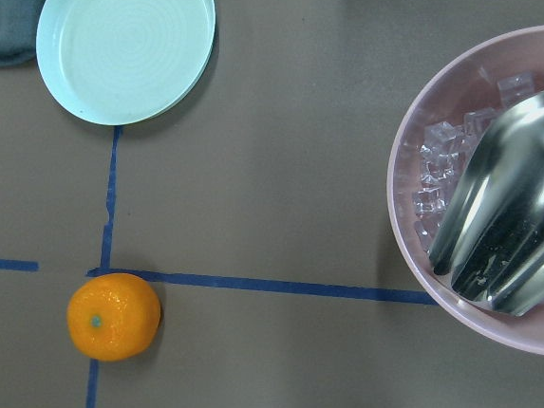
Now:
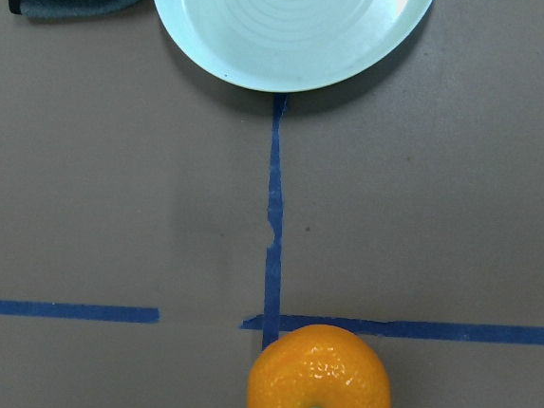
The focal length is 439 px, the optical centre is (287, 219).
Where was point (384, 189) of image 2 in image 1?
[177, 189]
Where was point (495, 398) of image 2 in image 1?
[229, 322]
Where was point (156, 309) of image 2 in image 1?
[36, 263]
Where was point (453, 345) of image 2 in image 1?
[208, 289]
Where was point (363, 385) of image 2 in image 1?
[125, 305]
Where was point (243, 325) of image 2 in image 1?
[87, 274]
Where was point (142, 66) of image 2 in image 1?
[36, 103]
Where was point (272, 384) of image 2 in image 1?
[76, 303]
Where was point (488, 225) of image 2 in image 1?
[235, 214]
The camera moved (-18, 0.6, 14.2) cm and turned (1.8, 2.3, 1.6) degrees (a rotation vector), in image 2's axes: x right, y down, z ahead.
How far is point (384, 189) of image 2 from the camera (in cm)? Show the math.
In image 1: (177, 189)
Lens distortion: small
Corrected for the turn = (177, 189) rotated by (-1.8, -2.3, -1.6) degrees = (158, 206)
Disparity in x = 158 - 384 = -226 px
Pixels from centre = 158 - 287 = -129 px
Depth = (focal length × move right - pixels from centre × move ahead) / disparity = (439 × (-18) - (-129) × 14.2) / (-226) = (-7902 - (-1831.8)) / (-226) = -6070.2 / (-226) = 26.9 cm
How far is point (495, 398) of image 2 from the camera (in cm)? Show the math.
In image 1: (229, 322)
Lens distortion: small
Corrected for the turn = (229, 322) rotated by (-1.8, -2.3, -1.6) degrees = (214, 339)
Disparity in x = 214 - 495 = -281 px
Pixels from centre = 214 - 287 = -73 px
Depth = (focal length × move right - pixels from centre × move ahead) / disparity = (439 × (-18) - (-73) × 14.2) / (-281) = (-7902 - (-1036.6)) / (-281) = -6865.4 / (-281) = 24.4 cm
